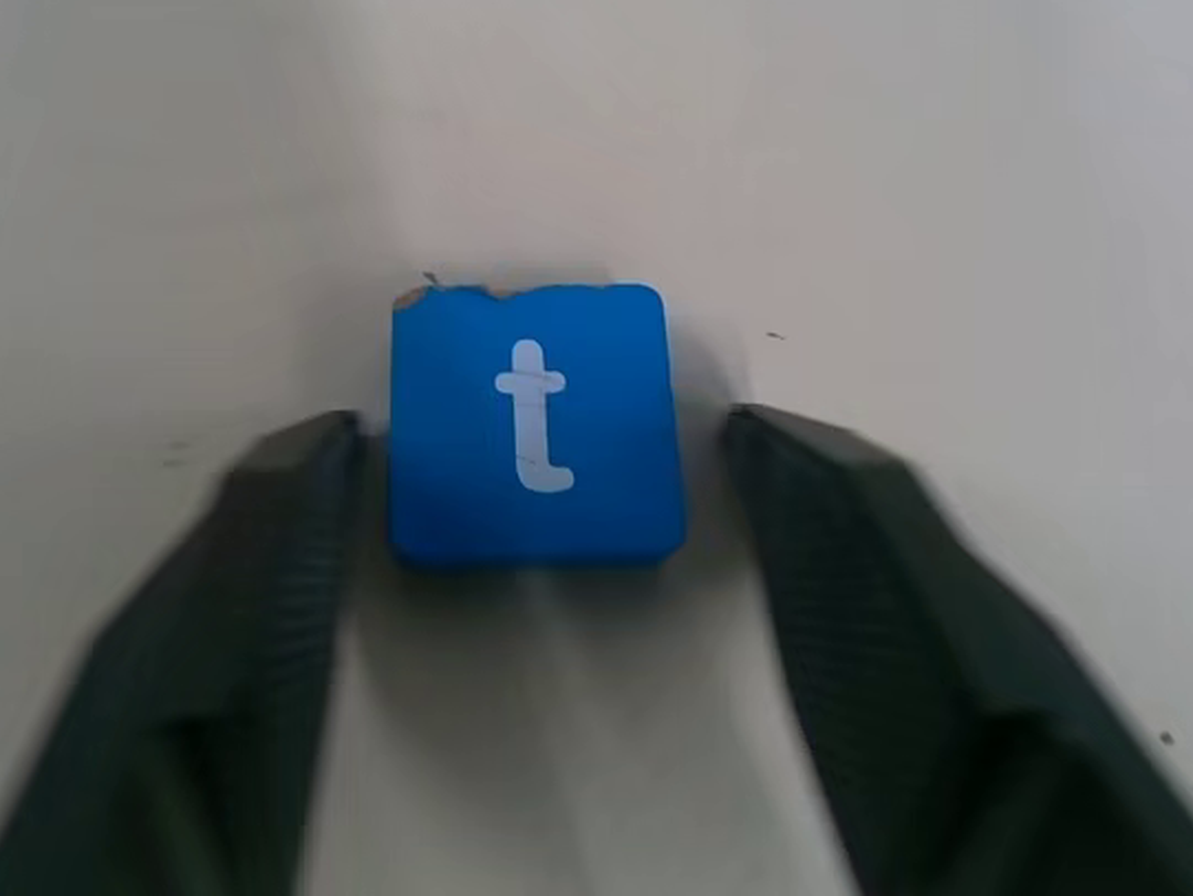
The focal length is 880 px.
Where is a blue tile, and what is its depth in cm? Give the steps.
Position in the image: (532, 433)
Edges: (392, 427), (674, 423)
Size in pixels = sqrt((674 - 392)^2 + (427 - 423)^2) = 282 px
True size ≈ 3.1 cm
Distance from the camera = focal length * true size / size in pixels = 880 * 3.1 / 282 = 9.7 cm
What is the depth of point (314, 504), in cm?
8.2
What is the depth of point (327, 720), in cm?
8.7
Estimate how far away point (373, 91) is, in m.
0.121
